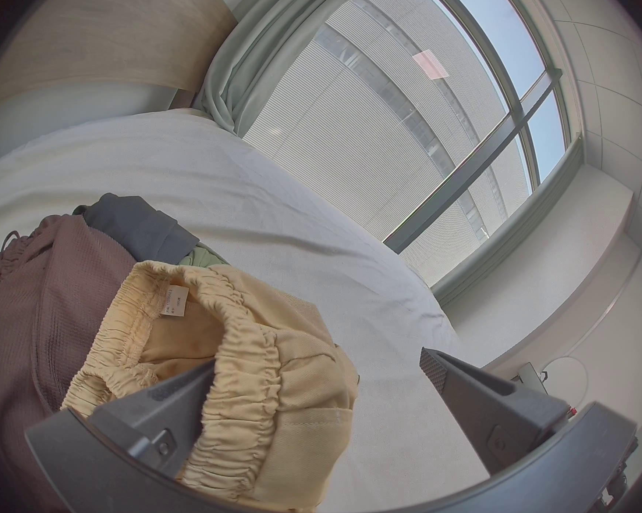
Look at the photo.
Q: How far away from the viewer does the spot at (479, 303) sit? Reply in plain English.
A: The depth is 157.8 centimetres.
Q: How far away from the viewer does the spot at (311, 88) sit? Reply in plain English.
A: The depth is 83.3 centimetres.
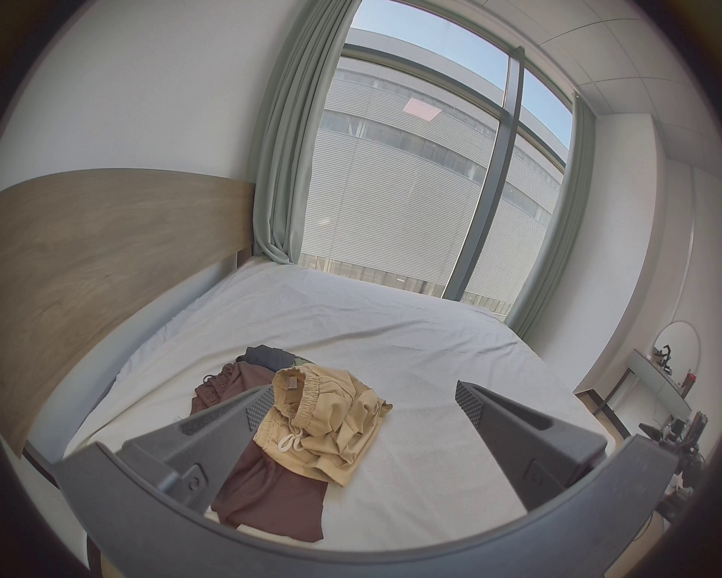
Q: How far away from the viewer does the spot at (392, 330) sit? Reply in plain English.
A: The depth is 86.8 centimetres.
Q: How far away from the viewer does the spot at (421, 363) sit? Reply in plain English.
A: The depth is 70.2 centimetres.
